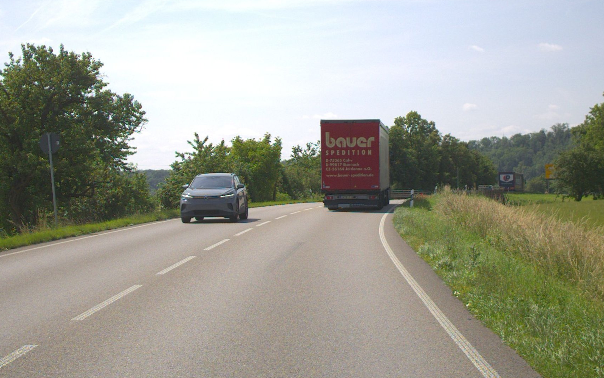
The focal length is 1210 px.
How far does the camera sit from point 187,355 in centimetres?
1003

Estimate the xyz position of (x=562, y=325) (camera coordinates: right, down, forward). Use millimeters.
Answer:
(2444, 1270, 11398)

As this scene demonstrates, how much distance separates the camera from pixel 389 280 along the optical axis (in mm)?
17474

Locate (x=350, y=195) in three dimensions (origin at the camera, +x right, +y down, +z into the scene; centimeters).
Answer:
(205, 27, 5137)

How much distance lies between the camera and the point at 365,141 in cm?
5133

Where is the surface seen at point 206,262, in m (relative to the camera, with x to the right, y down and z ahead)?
(-1.59, 1.22, 20.19)

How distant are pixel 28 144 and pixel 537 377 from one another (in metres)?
38.8

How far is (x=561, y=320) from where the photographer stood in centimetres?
1160

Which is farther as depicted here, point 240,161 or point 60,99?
point 240,161

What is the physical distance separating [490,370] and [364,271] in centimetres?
940

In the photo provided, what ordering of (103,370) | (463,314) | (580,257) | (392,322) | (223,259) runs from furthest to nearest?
(223,259)
(580,257)
(463,314)
(392,322)
(103,370)

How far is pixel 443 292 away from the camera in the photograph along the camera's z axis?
15641 mm

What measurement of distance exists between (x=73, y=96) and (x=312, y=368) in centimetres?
3898

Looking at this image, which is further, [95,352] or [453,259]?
[453,259]

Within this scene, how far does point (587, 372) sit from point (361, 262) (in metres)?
11.6

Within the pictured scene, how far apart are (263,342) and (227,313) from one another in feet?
7.30

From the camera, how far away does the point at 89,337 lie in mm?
11164

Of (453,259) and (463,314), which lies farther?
(453,259)

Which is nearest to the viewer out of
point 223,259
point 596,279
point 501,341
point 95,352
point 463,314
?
point 95,352

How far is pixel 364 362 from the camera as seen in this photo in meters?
9.80

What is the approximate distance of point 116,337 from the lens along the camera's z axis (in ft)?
36.9

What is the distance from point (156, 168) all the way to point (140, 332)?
54.4 meters

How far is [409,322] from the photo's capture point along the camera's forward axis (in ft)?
41.0
